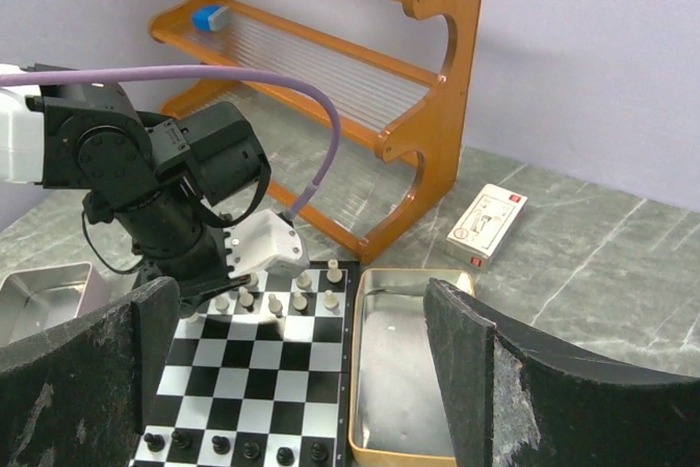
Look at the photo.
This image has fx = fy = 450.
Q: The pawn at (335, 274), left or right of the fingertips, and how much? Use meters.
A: 0.026 meters to the right
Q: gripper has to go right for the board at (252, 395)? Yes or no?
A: No
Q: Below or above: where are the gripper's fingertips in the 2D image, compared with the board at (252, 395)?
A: Above
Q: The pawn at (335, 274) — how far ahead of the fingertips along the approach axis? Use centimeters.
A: About 22.4 centimeters
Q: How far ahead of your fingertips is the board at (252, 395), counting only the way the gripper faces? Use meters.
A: About 0.086 meters
